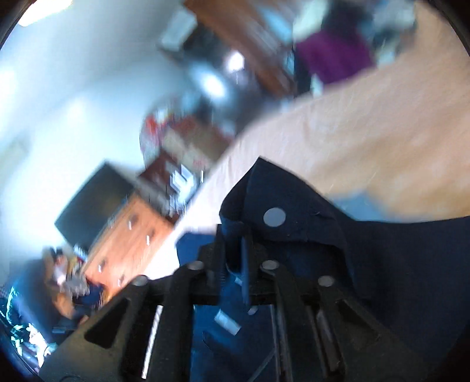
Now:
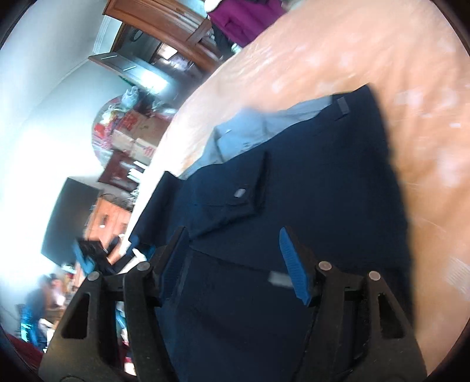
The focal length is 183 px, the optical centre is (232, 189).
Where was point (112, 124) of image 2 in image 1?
[166, 125]
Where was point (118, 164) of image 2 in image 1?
[162, 167]
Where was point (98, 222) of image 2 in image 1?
[127, 218]
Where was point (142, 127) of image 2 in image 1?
[197, 137]
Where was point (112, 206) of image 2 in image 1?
[145, 207]
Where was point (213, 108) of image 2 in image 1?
[301, 156]
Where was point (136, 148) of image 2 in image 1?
[186, 158]
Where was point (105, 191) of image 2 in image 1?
[141, 188]
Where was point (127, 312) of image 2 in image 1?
on the gripper
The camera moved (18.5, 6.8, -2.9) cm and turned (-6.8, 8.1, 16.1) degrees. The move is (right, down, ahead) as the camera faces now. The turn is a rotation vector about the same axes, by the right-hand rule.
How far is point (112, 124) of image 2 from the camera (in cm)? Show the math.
Same point in image 1: (166, 125)
Lens distortion: too large to triangulate
Depth by eye: about 165.9 cm
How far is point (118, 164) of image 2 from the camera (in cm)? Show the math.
Same point in image 1: (162, 167)
Lens distortion: too large to triangulate
Depth by eye: about 176.4 cm
